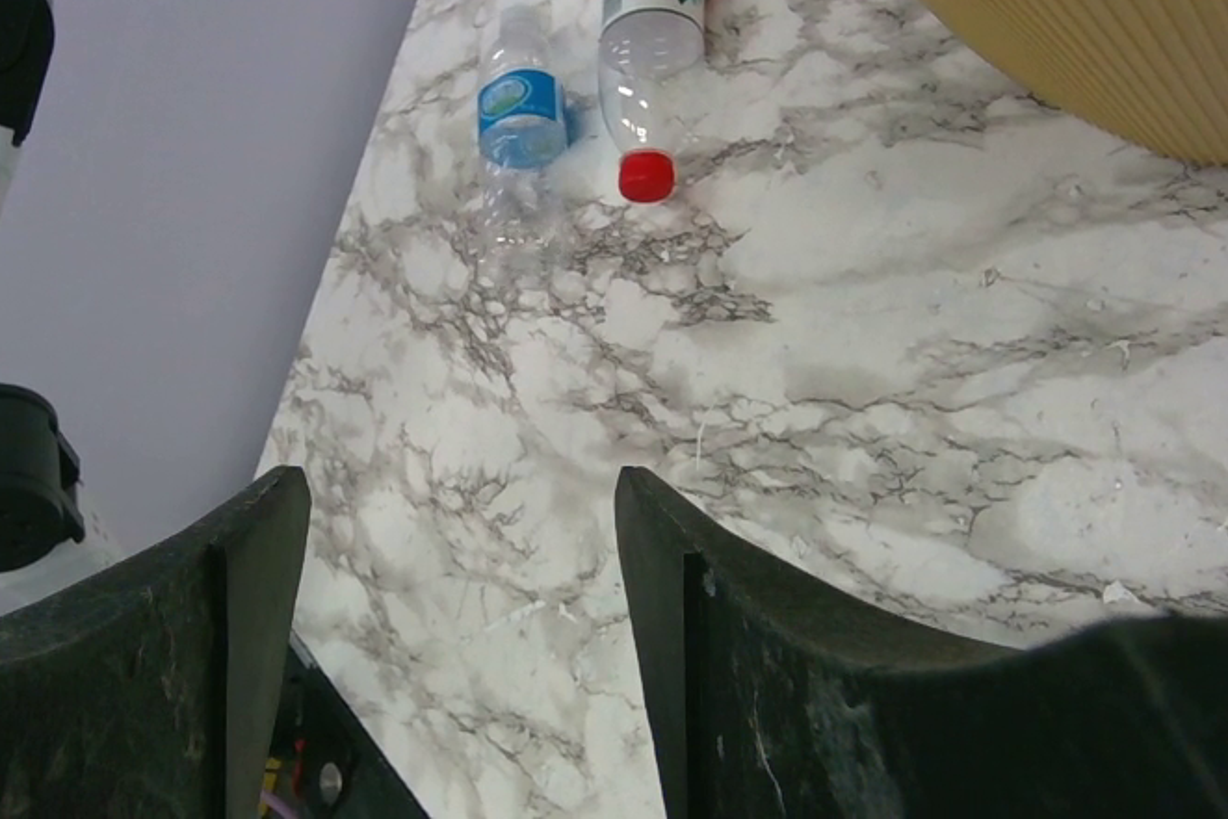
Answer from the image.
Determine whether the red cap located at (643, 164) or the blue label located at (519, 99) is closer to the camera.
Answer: The red cap is nearer the lens.
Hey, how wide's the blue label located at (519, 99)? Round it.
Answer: Best guess: 6 cm.
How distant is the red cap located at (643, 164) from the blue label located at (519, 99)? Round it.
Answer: About 13 cm.
